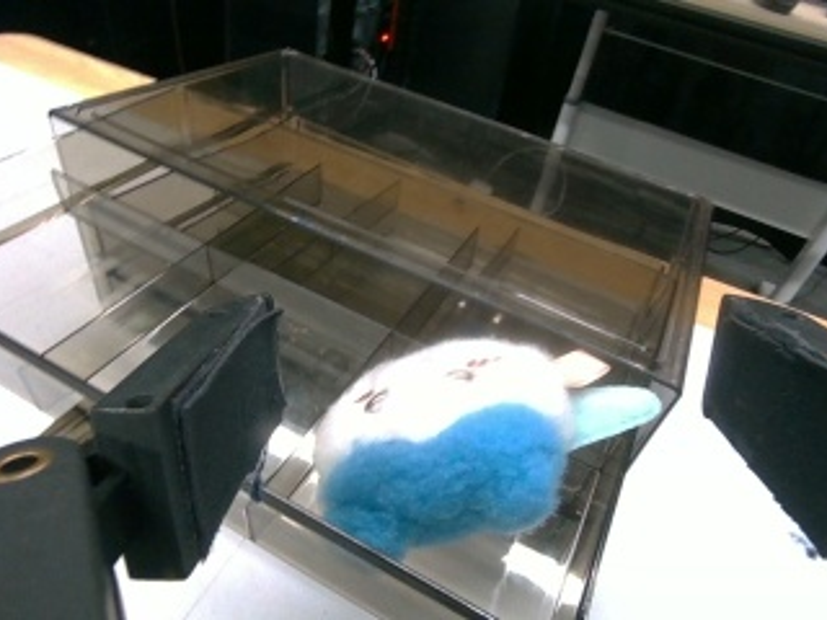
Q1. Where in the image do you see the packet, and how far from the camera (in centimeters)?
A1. There isn't a packet in this view.

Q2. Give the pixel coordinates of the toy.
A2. (458, 448)

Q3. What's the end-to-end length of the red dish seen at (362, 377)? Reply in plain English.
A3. I don't see a red dish.

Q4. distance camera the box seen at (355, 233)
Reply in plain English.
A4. The z-distance from the camera to the box seen at (355, 233) is 17.6 cm.

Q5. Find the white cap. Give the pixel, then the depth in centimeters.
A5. This photo doesn't show any white cap.

